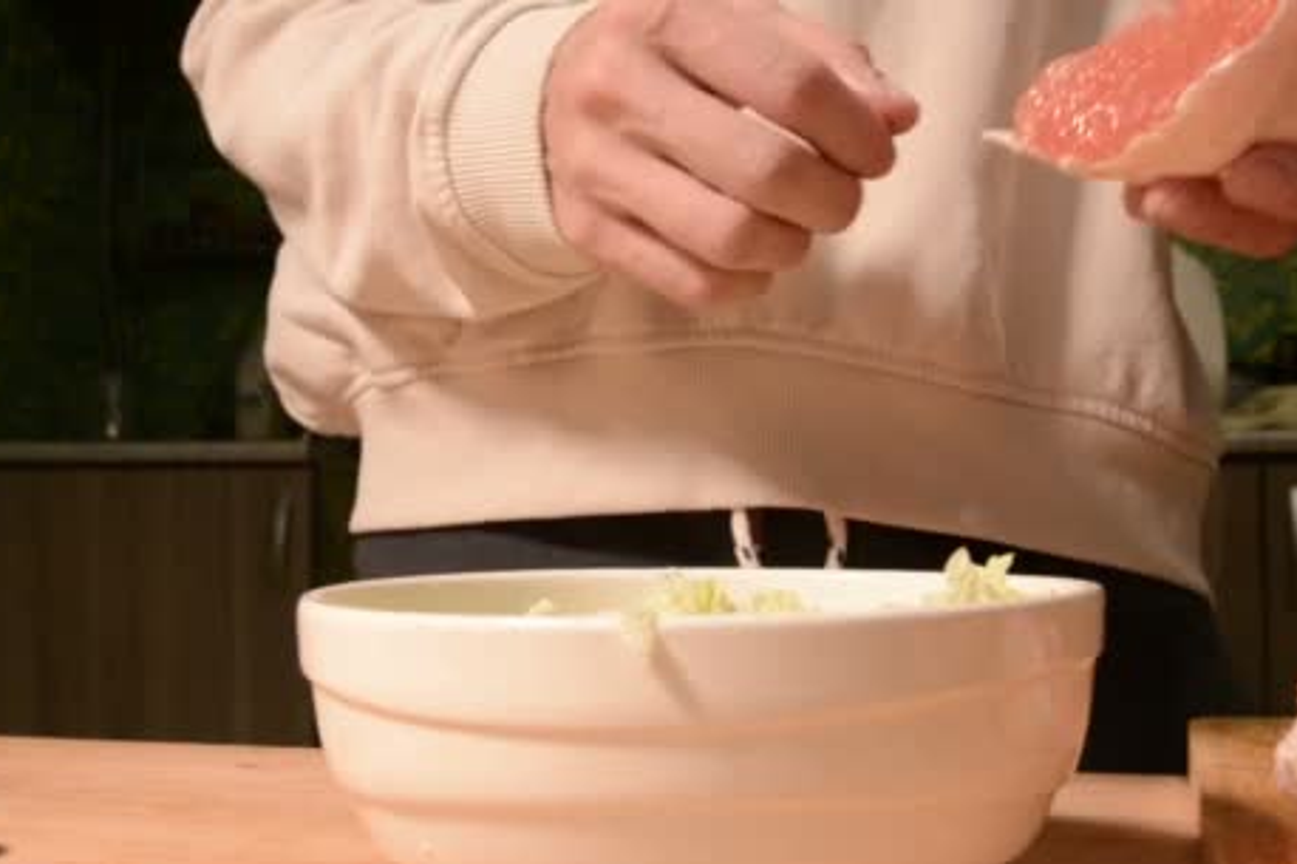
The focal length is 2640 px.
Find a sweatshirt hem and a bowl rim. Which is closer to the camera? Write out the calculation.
Sweatshirt hem: at (777, 451), depth ≈ 110.9 cm
Bowl rim: at (700, 624), depth ≈ 75.7 cm
Compare the depths: 75.7 < 110.9
Answer: bowl rim
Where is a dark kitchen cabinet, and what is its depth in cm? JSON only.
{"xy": [103, 593], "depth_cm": 255.0}
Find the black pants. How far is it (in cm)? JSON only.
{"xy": [1131, 664], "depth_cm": 119.6}
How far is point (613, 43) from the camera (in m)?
0.966
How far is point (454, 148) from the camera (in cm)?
102.8
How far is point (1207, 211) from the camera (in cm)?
100.1
